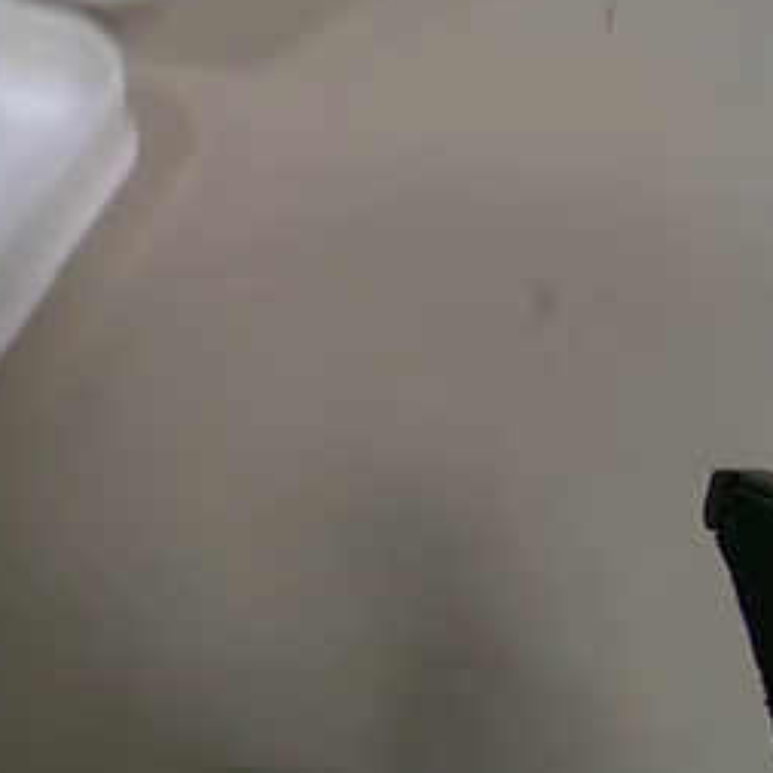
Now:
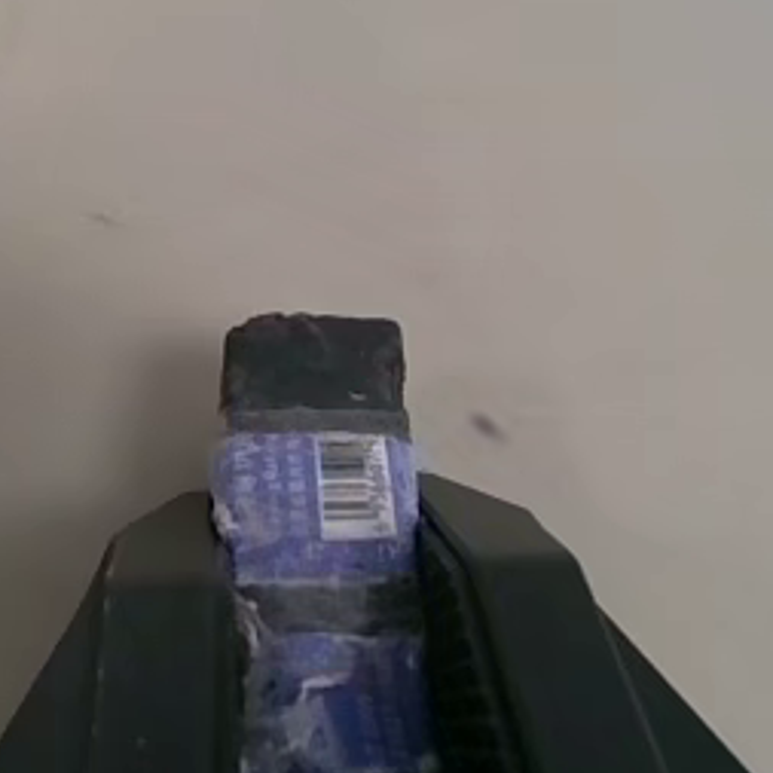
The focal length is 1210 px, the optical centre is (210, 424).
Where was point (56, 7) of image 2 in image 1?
[205, 375]
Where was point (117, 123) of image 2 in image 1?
[248, 497]
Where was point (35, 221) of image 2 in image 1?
[175, 585]
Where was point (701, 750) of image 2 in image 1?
on the gripper
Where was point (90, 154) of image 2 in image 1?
[224, 524]
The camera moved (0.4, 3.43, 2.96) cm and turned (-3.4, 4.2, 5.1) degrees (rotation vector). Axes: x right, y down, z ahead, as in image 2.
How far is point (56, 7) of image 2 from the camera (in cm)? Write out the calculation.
In image 1: (205, 375)
Lens distortion: small
Corrected for the turn = (205, 375) rotated by (3.4, -4.2, -5.1) degrees = (108, 307)
Parallax in y = 307 - 7 = 300 px
Pixels from centre = 307 - 424 = -117 px
Depth = (focal length * move down - pixels from centre * move ahead) / parallax = (1210 * 3.43 - (-117) * 2.96) / 300 = (4150.3 - (-346.32)) / 300 = 4496.62 / 300 = 15.0 cm
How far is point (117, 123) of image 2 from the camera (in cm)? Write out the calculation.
In image 1: (248, 497)
Lens distortion: small
Corrected for the turn = (248, 497) rotated by (3.4, -4.2, -5.1) degrees = (163, 425)
Parallax in y = 425 - 123 = 302 px
Pixels from centre = 425 - 424 = 1 px
Depth = (focal length * move down - pixels from centre * move ahead) / parallax = (1210 * 3.43 - 1 * 2.96) / 302 = (4150.3 - 2.96) / 302 = 4147.34 / 302 = 13.7 cm
